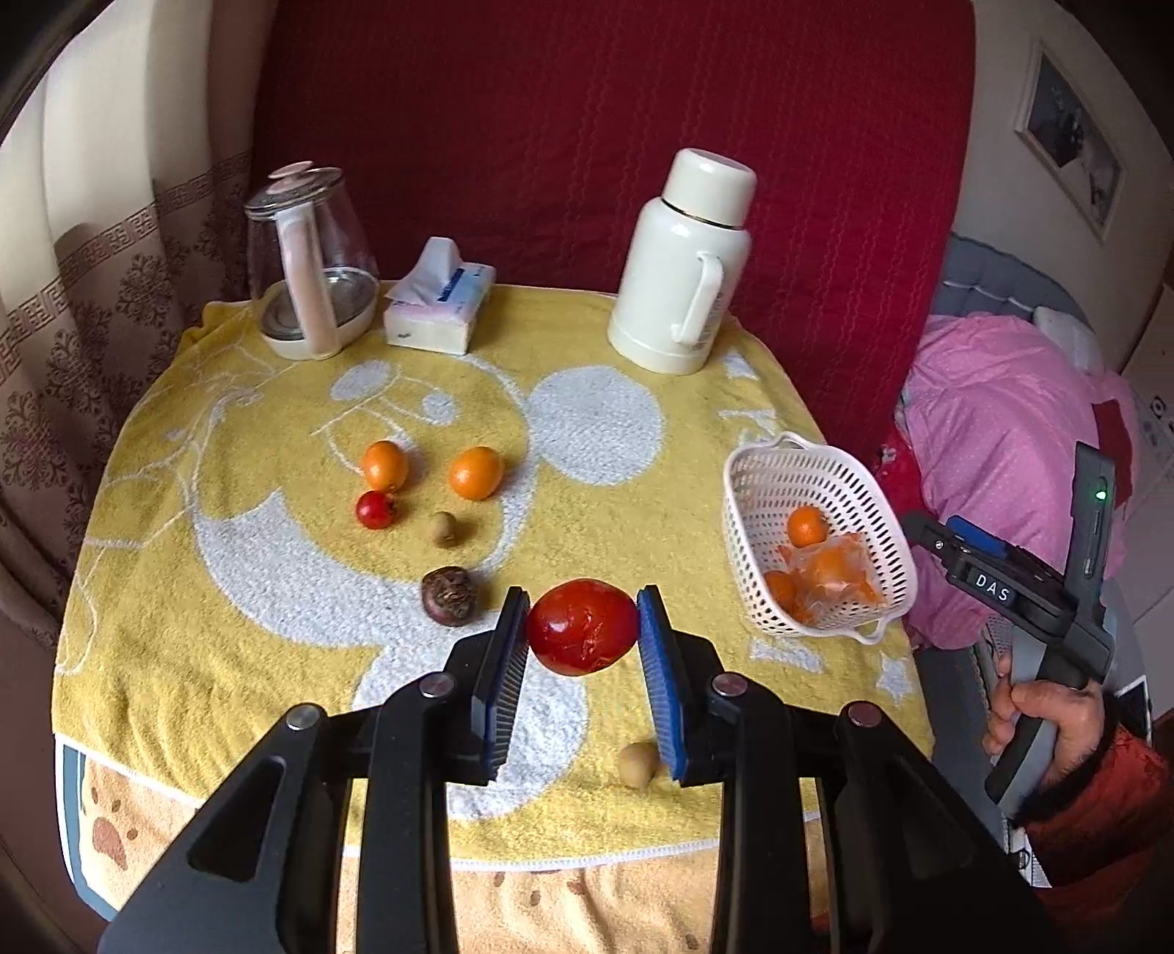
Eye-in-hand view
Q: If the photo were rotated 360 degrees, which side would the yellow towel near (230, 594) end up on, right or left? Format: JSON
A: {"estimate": "left"}
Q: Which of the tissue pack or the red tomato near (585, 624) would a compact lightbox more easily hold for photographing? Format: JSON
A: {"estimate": "the red tomato"}
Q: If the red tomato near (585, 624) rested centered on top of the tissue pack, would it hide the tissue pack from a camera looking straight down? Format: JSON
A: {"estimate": "no"}
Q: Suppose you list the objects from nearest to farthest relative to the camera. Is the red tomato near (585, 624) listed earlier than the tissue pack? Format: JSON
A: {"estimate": "yes"}
